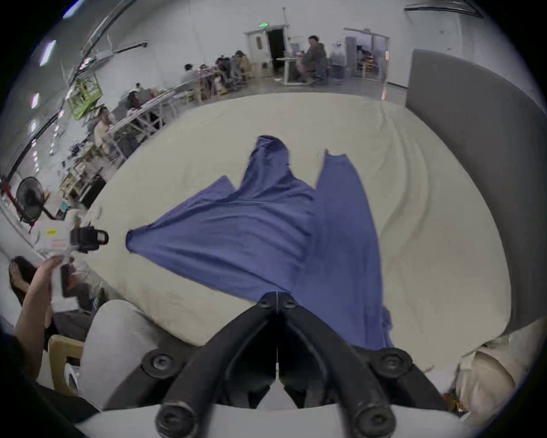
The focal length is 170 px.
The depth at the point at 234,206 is 401 mm.
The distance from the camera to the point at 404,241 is 282 mm.
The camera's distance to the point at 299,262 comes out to 297 mm.
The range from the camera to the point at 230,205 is 405 mm.
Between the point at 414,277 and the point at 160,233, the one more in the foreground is the point at 414,277.
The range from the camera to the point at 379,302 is 230 mm.
